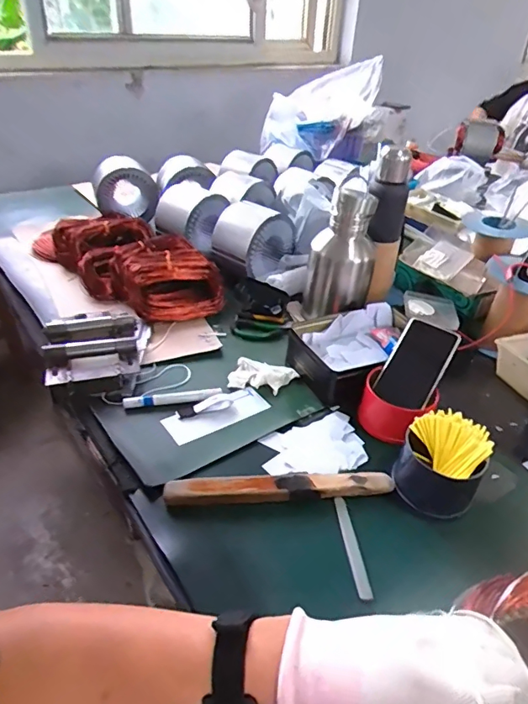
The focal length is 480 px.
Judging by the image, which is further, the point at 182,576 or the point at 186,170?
the point at 186,170

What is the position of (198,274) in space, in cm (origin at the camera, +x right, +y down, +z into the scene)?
(-12.9, -15.4, 95.7)

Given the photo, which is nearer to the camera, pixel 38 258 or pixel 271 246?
pixel 271 246

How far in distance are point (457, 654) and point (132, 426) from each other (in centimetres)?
51.8

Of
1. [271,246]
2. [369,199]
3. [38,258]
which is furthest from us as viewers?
[38,258]

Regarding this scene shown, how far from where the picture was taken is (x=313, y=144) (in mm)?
1531

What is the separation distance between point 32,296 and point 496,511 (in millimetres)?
1026

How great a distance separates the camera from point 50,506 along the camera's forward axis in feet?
5.136

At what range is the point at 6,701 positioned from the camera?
1.019 feet

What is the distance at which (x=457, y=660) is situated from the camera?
0.268m

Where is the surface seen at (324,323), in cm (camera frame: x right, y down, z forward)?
(10.4, -4.9, 83.5)

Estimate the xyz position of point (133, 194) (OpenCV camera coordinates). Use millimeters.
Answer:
(-347, -418, 1279)

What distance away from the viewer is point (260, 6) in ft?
6.169

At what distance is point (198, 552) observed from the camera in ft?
1.819

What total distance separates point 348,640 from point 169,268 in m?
0.756

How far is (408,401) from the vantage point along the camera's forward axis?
715 mm

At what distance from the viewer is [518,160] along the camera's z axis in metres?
1.835

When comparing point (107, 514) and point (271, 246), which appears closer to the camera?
point (271, 246)

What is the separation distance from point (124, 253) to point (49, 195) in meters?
0.719

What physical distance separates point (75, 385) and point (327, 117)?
1.293 metres

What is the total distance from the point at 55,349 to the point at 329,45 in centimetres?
218.8

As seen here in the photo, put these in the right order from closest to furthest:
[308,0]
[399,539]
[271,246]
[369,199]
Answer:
[399,539] < [369,199] < [271,246] < [308,0]

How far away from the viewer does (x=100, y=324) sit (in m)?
0.822
